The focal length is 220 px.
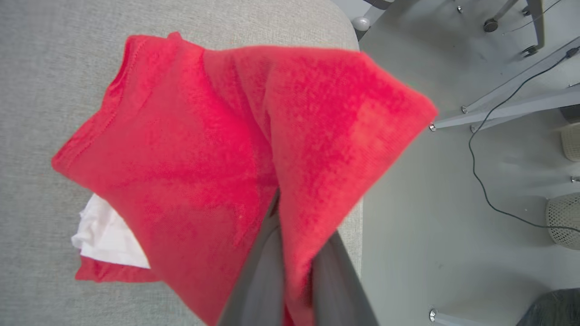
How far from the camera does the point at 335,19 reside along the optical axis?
310mm

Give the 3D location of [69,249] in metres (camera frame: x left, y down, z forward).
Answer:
(0.162, 0.065, 0.158)

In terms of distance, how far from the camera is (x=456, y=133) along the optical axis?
3.405ft

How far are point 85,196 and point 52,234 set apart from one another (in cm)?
3.5

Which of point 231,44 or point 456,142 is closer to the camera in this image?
point 231,44

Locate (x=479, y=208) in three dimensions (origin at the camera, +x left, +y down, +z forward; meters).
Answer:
(-0.931, 0.226, 1.053)

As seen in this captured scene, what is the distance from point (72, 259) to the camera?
158 mm

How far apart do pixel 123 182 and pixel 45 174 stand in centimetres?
6.1

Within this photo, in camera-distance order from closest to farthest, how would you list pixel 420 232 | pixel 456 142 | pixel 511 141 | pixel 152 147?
pixel 152 147, pixel 420 232, pixel 456 142, pixel 511 141

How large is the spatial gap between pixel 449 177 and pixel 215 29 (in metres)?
1.144

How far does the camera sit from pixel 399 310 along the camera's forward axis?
2.637ft

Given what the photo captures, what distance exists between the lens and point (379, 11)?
486 mm

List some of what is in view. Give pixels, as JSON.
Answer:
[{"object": "black cable", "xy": [482, 183]}, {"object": "garment", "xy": [190, 154]}]

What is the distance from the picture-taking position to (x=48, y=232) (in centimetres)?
15.4

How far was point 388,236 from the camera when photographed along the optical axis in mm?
826

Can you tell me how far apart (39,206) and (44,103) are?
0.079 m

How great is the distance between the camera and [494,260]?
3.261 ft

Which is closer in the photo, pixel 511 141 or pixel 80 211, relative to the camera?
pixel 80 211
